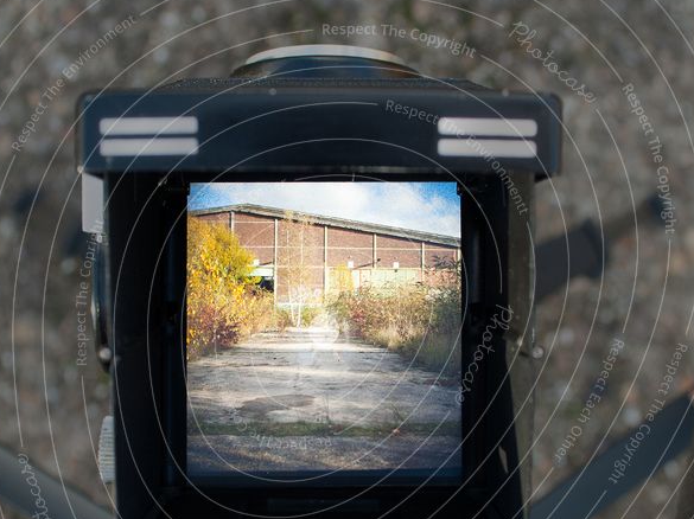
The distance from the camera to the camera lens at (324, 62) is 10.7 in.
